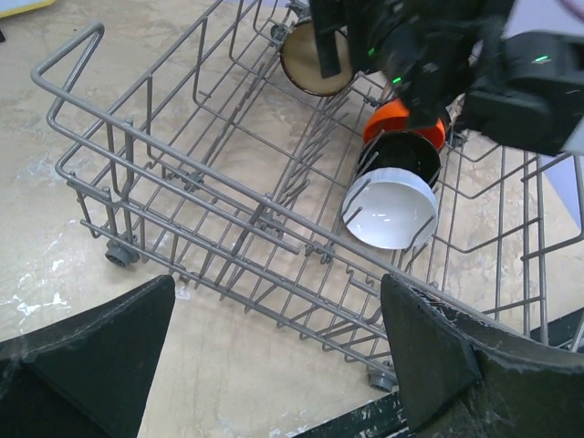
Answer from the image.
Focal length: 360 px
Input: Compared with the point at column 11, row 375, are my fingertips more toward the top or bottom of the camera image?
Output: The fingertips are nearer the top of the camera image than the point at column 11, row 375.
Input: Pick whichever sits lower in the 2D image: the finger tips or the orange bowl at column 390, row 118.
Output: The finger tips are lower in the 2D image.
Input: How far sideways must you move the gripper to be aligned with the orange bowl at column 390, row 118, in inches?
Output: Something like 5.3 in to the right.
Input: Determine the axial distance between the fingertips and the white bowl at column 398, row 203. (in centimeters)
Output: 23.7 cm more.
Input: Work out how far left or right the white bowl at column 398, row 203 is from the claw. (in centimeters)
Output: 13.8 cm to the right or so.
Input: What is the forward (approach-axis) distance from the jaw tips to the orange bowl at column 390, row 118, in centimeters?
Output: Something like 33.7 cm.
